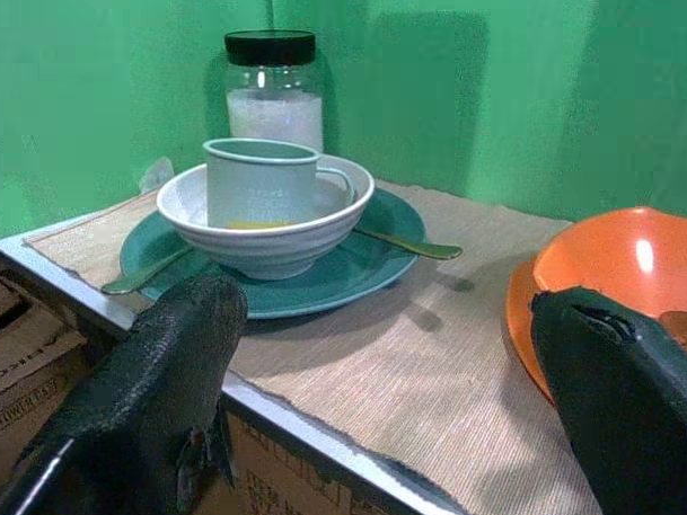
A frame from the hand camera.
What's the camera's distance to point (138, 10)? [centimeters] Approximately 44.8 centimeters.
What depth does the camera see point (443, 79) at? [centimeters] About 45.8 centimeters.
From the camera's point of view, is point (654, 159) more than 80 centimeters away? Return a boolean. False
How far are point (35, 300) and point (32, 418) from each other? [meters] Straight line: 0.163 meters.
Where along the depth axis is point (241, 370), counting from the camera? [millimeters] Estimated at 275 millimeters.
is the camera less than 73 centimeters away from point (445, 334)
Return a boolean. True
